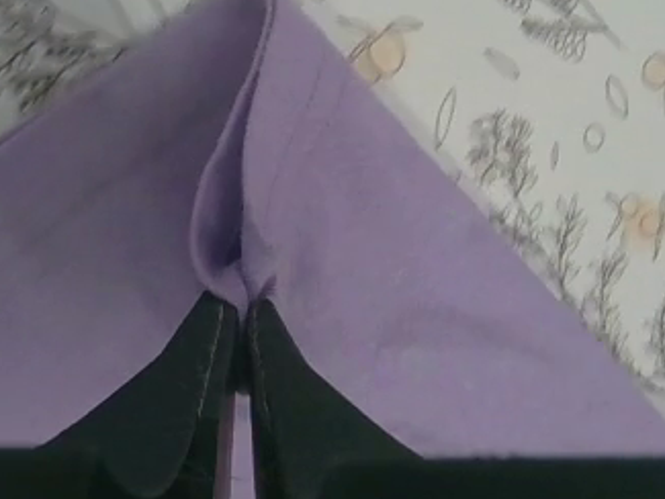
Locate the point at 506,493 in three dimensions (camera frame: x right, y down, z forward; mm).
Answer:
(7, 10, 33)

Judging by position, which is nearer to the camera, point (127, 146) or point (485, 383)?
point (127, 146)

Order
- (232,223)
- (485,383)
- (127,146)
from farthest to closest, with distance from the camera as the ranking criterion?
(485,383) → (232,223) → (127,146)

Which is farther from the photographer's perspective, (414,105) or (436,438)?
(436,438)

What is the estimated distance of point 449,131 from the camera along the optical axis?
0.193 meters

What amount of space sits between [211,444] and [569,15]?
151 millimetres

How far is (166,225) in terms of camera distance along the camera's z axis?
0.180 m

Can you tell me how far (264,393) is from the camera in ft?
0.316

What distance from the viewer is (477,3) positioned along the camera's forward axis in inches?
7.28

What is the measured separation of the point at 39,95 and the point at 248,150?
4.8cm

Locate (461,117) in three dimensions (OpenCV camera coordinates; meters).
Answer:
(0.030, -0.031, 0.192)

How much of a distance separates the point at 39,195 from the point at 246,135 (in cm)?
4.8

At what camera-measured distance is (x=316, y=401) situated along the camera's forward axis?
0.094 metres

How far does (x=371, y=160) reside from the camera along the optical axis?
0.630 feet

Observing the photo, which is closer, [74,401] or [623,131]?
[74,401]

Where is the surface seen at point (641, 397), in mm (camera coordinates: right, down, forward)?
(87, 42, 239)

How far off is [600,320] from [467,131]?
2.71 inches

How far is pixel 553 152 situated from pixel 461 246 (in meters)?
0.032

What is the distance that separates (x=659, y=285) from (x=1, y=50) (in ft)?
0.586

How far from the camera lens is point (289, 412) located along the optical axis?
0.297ft

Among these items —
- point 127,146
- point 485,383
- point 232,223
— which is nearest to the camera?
point 127,146

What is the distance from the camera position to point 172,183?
0.582 ft

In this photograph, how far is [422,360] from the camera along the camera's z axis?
0.219 meters
